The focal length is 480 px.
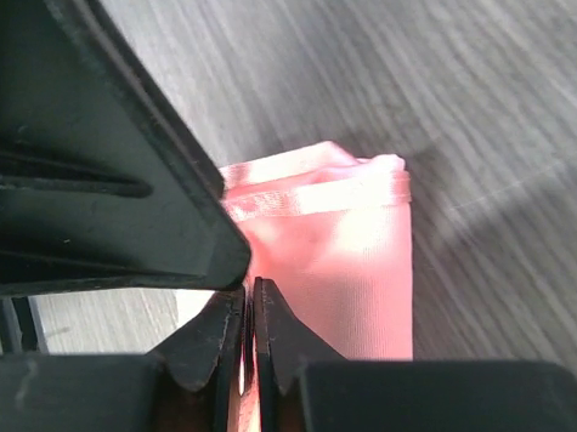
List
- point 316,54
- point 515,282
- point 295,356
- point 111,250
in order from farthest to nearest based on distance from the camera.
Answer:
point 316,54 > point 515,282 > point 111,250 > point 295,356

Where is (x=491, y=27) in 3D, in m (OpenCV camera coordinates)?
(0.053, -0.050, 0.130)

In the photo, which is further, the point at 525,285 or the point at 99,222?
the point at 525,285

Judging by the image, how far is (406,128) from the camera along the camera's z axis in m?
0.145

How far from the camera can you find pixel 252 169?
16.1 centimetres

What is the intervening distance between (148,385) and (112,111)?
0.068 metres

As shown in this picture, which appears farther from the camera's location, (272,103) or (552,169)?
(272,103)

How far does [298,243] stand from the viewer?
150mm

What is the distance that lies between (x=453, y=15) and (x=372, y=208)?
58mm

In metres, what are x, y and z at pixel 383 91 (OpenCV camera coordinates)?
(0.029, -0.038, 0.149)

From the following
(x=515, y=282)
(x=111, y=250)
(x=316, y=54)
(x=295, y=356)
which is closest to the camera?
(x=295, y=356)

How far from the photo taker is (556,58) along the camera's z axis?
12.0 cm

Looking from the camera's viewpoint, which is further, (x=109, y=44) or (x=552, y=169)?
(x=552, y=169)

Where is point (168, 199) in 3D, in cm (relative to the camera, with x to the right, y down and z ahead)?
(-2.7, -0.4, 10.4)

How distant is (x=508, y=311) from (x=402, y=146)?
0.179 ft

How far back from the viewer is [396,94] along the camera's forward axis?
0.482 ft

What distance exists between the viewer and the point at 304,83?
0.169 m

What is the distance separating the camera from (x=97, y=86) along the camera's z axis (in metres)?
0.088

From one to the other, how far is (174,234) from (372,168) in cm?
6.4

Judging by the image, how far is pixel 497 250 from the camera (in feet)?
0.421

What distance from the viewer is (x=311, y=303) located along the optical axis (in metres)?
0.146

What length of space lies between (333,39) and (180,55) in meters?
0.083

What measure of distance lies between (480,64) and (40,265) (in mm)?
121
